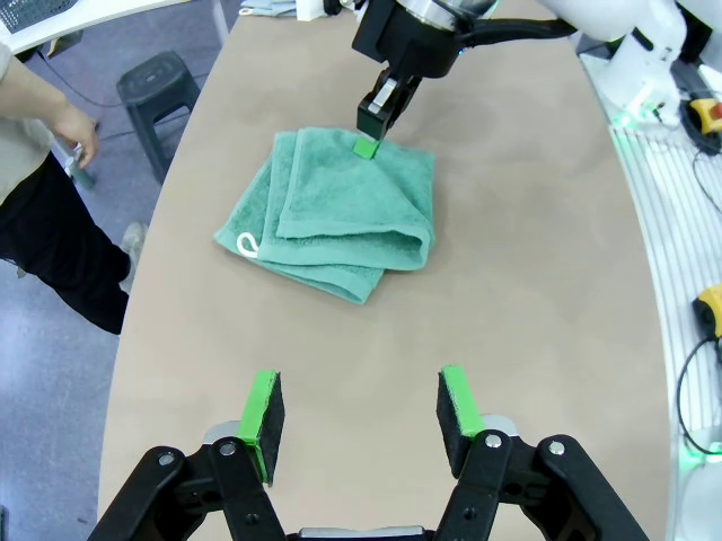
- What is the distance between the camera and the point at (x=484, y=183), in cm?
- Roughly 44.8 cm
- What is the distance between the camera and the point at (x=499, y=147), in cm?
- Roughly 47.0 cm
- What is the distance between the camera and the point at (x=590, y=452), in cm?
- Roughly 32.8 cm
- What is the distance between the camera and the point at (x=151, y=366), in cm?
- Roughly 36.8 cm
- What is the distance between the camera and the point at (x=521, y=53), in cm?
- Roughly 55.5 cm
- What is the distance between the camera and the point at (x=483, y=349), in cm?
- Roughly 37.2 cm
